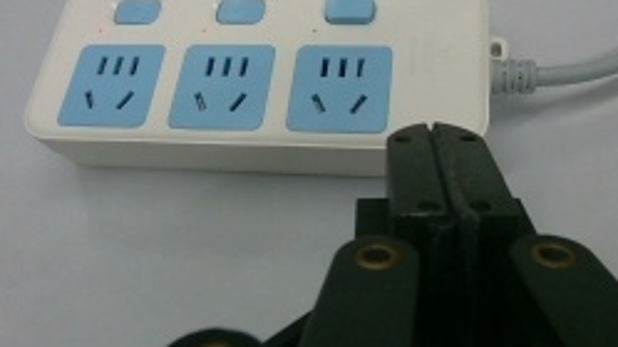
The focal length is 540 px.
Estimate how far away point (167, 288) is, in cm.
19.1
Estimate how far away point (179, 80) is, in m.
0.19
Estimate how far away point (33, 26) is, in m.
0.25
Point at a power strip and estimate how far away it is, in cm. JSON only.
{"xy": [209, 75], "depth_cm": 19.1}
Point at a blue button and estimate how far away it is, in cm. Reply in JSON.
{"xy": [348, 6], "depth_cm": 19.6}
